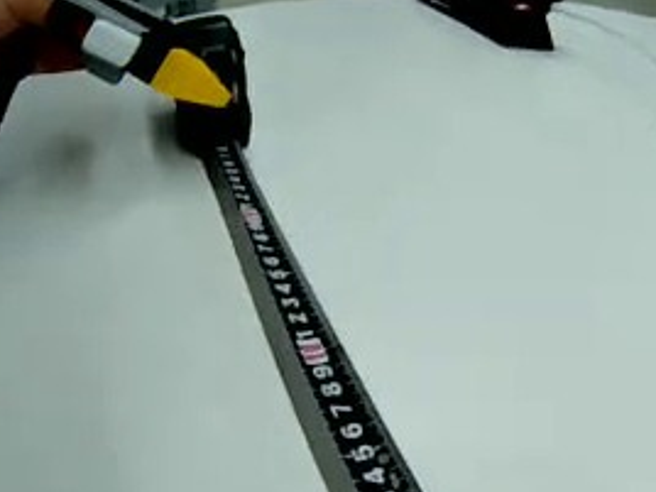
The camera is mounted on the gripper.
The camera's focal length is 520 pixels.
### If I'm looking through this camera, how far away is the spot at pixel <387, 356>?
Around 21.9 centimeters.

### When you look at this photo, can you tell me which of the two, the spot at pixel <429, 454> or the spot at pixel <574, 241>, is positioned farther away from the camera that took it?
The spot at pixel <574, 241>.

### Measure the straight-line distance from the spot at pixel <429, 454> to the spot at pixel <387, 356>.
Around 4.9 centimeters.

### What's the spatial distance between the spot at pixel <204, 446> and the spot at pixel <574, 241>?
Around 22.9 centimeters.

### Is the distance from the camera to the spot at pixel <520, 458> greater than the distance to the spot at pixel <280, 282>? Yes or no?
No.

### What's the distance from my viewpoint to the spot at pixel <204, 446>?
Around 18.7 centimeters.

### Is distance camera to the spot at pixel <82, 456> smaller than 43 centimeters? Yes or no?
Yes.

